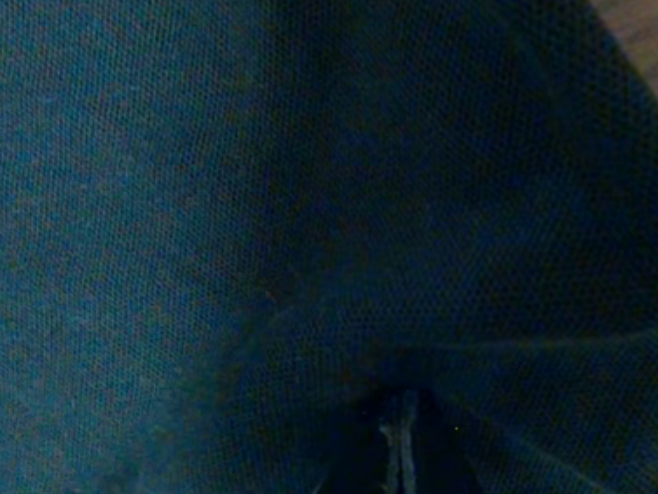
Checking: how far is point (294, 147) from my camera right now (millimeters)? Just the number.

89

distance from camera to point (260, 257) (millimeters)? Just the number.

96

Is the camera closer to point (68, 397) than to point (170, 25)?

nope

Report the point-to-point distance between point (407, 430) and point (294, 147). Answer in millimeters. Just the number.

45

From where this photo was taken, how far away is point (465, 353) (millimeters)? Just the number.

90

